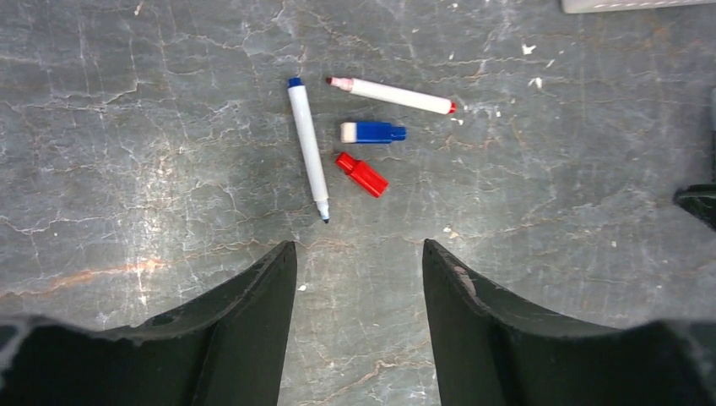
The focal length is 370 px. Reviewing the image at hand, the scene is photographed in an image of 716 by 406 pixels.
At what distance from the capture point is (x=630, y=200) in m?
0.31

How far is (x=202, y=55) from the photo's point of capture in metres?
0.19

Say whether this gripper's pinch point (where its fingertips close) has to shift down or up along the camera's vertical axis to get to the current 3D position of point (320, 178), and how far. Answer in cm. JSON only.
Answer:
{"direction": "up", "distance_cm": 3.4}

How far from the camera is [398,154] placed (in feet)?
0.78

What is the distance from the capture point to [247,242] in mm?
214

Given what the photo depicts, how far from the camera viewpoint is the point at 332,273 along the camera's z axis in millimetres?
233

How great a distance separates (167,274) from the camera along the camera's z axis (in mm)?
203

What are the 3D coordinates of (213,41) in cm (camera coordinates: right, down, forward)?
(-8.1, -8.7, 19.5)

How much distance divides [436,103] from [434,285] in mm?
146

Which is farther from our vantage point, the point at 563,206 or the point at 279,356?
the point at 563,206

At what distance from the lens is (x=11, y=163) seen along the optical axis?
0.572ft

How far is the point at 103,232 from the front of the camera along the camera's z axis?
19.0cm

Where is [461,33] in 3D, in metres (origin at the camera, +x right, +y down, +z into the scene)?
(0.065, -0.113, 0.241)

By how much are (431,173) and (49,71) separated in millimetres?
215

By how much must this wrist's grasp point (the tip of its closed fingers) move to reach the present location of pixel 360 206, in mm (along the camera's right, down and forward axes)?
(0, -17, 85)

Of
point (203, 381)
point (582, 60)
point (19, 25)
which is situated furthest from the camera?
point (582, 60)

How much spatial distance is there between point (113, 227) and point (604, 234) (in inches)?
14.05

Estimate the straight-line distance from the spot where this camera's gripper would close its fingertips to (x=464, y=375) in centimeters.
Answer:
7.2

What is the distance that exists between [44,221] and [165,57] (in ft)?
0.34

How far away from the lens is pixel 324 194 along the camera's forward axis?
0.22 m

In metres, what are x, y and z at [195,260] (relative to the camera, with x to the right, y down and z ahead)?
(-0.096, 0.032, 0.206)

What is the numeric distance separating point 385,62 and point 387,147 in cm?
5.3

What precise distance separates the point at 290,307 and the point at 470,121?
0.18 meters

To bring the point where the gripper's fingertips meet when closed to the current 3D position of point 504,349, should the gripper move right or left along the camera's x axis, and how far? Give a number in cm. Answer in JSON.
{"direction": "right", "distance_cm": 2.6}

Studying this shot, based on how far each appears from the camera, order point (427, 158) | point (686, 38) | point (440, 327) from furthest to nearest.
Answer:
point (686, 38) > point (427, 158) > point (440, 327)

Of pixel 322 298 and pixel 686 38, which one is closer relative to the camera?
pixel 322 298

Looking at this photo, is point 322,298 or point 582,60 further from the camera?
point 582,60
